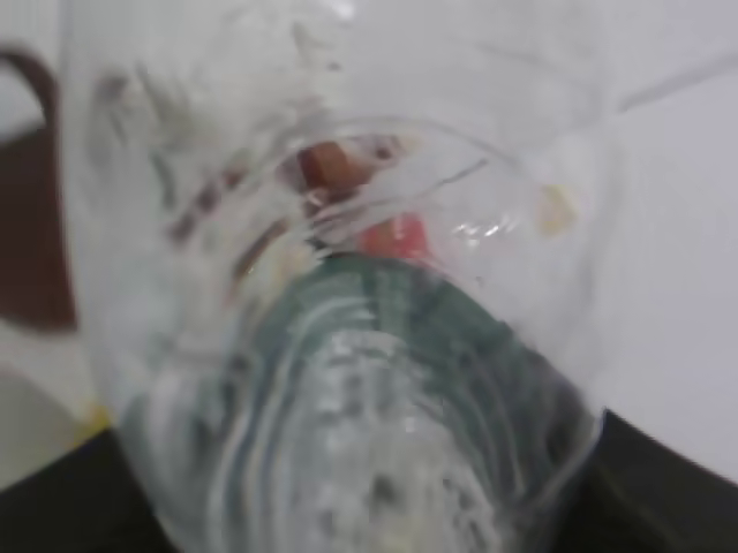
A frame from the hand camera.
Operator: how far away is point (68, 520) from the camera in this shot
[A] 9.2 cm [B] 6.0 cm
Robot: [B] 6.0 cm
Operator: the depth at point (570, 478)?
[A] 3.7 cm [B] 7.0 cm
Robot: [B] 7.0 cm
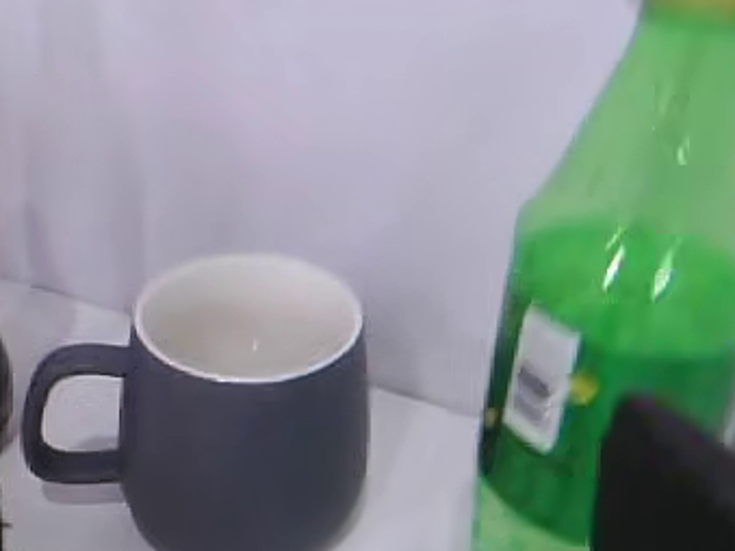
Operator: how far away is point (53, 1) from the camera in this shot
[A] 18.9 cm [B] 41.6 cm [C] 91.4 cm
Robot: [B] 41.6 cm
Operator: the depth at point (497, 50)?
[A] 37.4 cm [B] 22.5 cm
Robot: [A] 37.4 cm
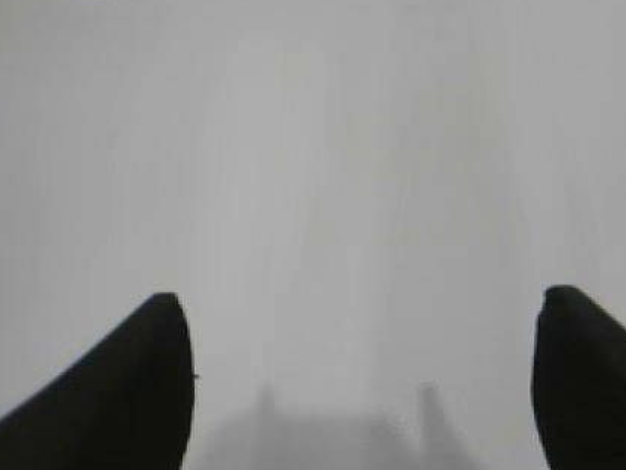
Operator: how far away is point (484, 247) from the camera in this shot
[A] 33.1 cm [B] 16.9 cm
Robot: [A] 33.1 cm
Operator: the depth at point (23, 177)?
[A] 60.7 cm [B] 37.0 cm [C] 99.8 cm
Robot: [B] 37.0 cm
